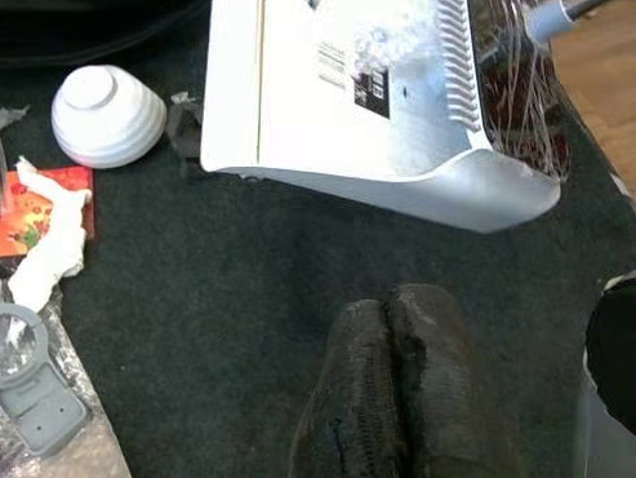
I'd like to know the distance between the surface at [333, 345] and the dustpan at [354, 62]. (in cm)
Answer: That's roughly 27.6 cm.
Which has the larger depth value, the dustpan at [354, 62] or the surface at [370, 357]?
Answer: I think the dustpan at [354, 62].
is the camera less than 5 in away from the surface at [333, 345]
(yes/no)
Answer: yes
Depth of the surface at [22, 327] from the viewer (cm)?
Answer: Roughly 42.6 cm from the viewpoint.
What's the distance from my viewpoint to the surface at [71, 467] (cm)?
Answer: Estimated at 39.3 cm.
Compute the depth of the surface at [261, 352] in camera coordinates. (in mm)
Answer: The camera is 463 mm from the surface at [261, 352].
